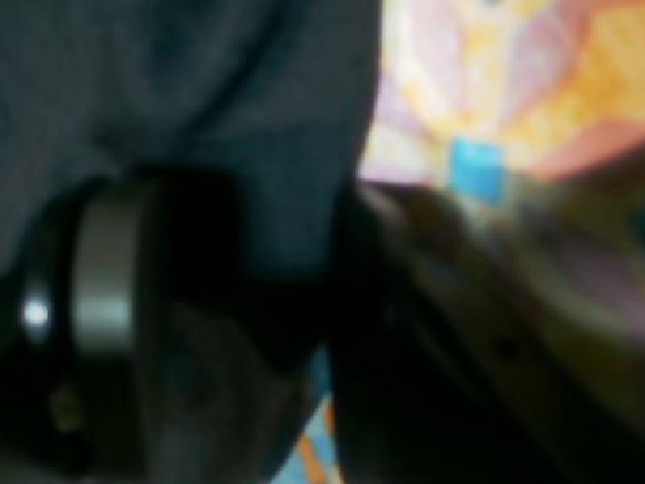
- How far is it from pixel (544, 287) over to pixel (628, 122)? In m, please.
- 0.022 m or so.
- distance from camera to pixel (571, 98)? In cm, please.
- Around 8.4 cm.
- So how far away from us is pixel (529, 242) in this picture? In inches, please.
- The camera is 3.6 in from pixel (529, 242).
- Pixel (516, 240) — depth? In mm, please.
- 94 mm, roughly.
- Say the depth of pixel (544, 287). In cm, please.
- Close to 9.3 cm.
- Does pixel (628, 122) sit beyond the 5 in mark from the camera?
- no
